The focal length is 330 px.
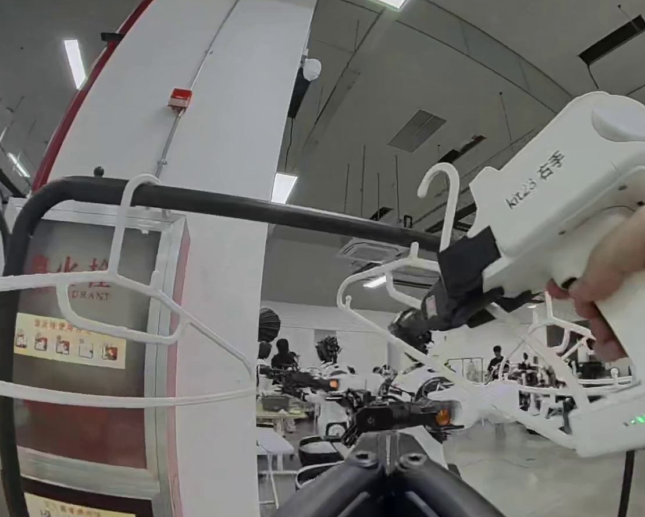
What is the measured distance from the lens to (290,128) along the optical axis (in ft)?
14.823

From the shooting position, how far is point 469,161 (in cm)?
479.9

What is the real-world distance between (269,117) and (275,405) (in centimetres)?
346.8

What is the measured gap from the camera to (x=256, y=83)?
1.534 metres

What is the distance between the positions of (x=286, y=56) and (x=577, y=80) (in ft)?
12.537

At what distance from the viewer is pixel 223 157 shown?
1.363m

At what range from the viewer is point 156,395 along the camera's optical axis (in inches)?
33.05

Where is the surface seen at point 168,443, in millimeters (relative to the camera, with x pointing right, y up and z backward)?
(-480, -522, -825)

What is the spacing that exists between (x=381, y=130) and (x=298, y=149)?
131.9 centimetres

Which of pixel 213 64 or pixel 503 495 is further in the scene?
pixel 503 495

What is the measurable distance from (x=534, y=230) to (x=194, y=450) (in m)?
1.266

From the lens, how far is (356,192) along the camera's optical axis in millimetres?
5877

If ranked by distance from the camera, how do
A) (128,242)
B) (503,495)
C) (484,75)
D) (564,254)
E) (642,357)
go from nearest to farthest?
(642,357) → (564,254) → (128,242) → (503,495) → (484,75)

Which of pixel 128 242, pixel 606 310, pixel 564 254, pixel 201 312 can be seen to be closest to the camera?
pixel 606 310

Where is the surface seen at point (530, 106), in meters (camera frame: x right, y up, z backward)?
(2.523, 2.034, -3.398)

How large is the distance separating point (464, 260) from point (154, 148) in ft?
4.685

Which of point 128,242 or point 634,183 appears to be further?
point 128,242

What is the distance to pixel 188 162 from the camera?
4.283ft

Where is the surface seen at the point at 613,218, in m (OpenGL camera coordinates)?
(0.142, 0.025, -0.121)

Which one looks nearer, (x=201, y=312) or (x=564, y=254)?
(x=564, y=254)

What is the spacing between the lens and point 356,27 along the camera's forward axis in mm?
2933

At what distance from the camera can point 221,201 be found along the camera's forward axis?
1.013ft

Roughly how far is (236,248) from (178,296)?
12.32 inches
